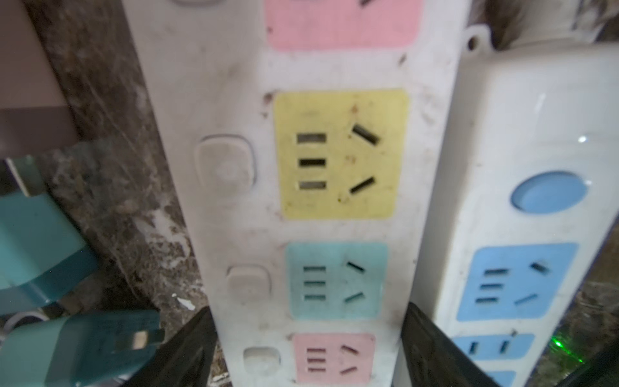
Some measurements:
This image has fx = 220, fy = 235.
lateral and vertical end effector move to the long white power strip at pixel <304, 92>:
left 0.0 in, then up 3.3 in
the long white power strip at pixel <304, 92> distance from viewpoint:
2.1 in
